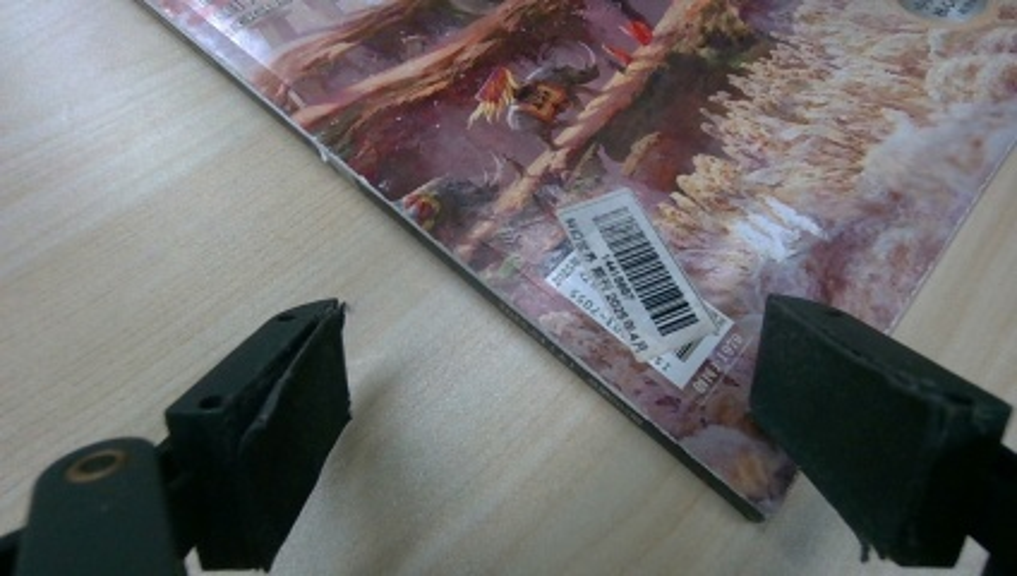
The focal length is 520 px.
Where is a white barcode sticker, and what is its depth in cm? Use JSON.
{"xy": [641, 282], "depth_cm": 11.3}
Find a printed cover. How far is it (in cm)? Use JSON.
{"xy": [795, 126], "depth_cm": 13.4}
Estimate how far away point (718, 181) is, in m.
0.126
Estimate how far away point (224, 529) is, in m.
0.063
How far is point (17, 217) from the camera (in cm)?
12.9
